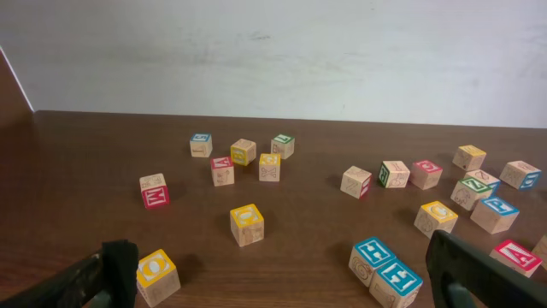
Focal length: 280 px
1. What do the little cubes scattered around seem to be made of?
They seem to be made of light-coloured wood.
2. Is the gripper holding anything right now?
No, nothing
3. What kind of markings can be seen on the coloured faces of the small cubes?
Pale letters or symbols
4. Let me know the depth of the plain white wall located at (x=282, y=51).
564 mm.
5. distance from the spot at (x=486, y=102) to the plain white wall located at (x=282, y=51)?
Approximately 461 mm.
